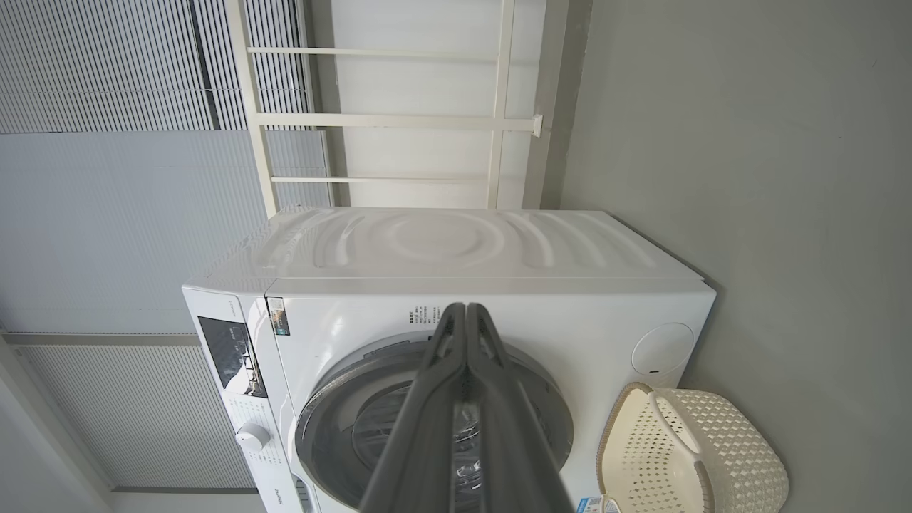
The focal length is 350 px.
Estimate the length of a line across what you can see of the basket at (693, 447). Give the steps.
Actual span ≈ 25.8 cm
Opposite edges: (599, 447), (770, 447)
Span in the image = 770 - 599 = 171 px
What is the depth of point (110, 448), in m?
1.837
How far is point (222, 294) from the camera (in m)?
0.478
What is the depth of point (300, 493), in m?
0.652
